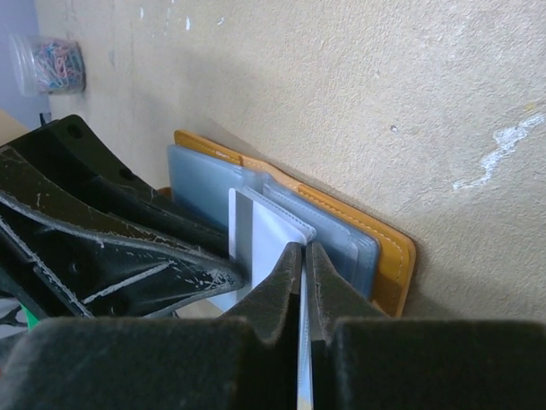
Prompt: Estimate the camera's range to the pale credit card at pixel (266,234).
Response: 16.7 centimetres.

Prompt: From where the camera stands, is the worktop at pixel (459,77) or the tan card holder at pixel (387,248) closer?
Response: The worktop.

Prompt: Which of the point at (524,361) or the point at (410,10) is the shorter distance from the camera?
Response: The point at (524,361).

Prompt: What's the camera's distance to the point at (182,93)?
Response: 24.6 centimetres.

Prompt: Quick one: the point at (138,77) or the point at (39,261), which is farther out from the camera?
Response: The point at (138,77).

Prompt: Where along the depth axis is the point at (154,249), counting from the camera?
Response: 18.1 centimetres.

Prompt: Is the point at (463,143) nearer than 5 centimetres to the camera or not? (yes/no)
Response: No.

